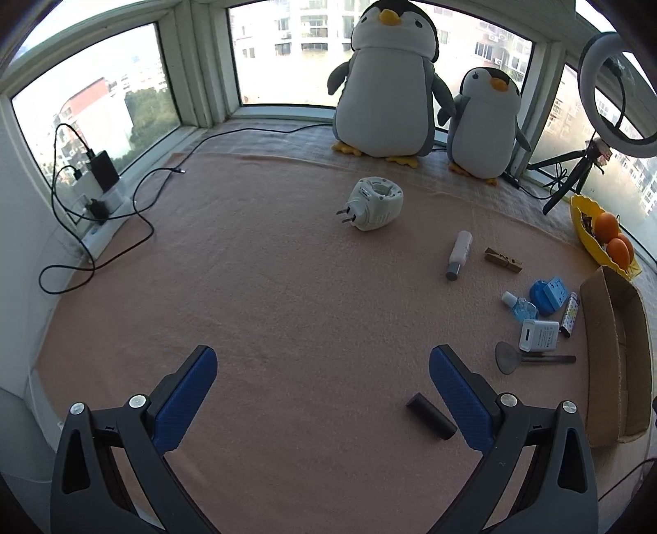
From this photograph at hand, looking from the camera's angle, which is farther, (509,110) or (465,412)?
(509,110)

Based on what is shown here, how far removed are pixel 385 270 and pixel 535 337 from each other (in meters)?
0.188

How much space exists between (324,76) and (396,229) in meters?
0.395

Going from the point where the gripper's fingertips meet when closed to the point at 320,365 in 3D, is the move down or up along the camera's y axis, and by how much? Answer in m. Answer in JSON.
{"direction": "down", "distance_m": 0.046}

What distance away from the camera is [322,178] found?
1.175ft

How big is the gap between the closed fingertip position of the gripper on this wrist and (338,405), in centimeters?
9.9

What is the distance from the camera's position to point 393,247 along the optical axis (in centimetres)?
28.4

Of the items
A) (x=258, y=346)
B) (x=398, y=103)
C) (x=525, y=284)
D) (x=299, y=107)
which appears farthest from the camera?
(x=299, y=107)

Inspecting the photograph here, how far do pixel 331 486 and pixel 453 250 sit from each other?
0.270 meters

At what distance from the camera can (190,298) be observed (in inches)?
9.78

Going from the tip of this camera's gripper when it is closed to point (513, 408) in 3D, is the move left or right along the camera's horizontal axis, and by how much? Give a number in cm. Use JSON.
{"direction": "right", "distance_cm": 6.2}

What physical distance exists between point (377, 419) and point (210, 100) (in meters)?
0.672

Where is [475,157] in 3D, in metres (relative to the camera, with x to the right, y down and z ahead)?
(0.261, -0.197, 0.344)

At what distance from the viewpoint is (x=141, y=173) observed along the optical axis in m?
0.383

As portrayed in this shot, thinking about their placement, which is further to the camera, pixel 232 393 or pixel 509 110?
pixel 509 110

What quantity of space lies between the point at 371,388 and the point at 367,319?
0.217ft

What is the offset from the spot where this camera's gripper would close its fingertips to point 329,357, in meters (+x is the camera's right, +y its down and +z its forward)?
(0.005, 0.040, 0.085)

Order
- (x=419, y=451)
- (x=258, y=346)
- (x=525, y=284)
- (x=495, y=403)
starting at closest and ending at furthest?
(x=495, y=403)
(x=419, y=451)
(x=258, y=346)
(x=525, y=284)

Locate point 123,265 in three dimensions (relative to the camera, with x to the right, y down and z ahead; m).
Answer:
(-0.279, -0.010, 0.272)

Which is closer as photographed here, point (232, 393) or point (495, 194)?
point (232, 393)

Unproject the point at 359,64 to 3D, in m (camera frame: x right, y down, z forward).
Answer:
(0.055, -0.320, 0.289)

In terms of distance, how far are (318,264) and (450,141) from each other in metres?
0.334

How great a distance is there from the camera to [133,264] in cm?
27.3

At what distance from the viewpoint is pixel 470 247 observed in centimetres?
28.5

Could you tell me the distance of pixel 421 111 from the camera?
1.036ft

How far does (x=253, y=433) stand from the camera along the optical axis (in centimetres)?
17.6

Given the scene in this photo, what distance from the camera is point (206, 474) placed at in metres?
0.150
